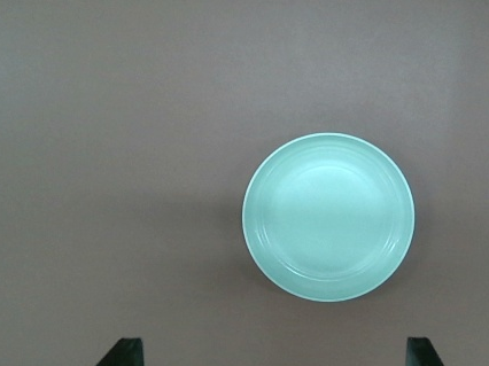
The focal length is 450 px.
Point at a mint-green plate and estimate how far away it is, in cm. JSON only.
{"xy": [327, 209], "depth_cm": 53.3}
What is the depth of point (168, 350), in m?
0.561
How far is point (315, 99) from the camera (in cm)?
52.4
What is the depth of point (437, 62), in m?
0.517
